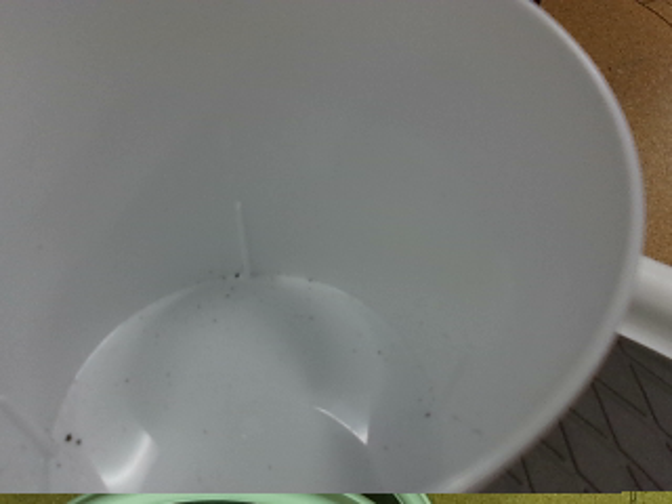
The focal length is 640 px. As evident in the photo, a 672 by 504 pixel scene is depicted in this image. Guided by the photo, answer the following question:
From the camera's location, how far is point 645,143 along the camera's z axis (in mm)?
458

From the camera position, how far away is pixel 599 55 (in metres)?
0.530

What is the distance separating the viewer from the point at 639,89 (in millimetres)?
501

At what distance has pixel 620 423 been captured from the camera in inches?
4.98

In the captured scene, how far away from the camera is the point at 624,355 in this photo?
0.135m

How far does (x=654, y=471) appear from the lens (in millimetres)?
121

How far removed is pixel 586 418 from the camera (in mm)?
127

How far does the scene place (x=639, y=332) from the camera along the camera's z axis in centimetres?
13.6

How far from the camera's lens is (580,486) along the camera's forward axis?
0.119 meters
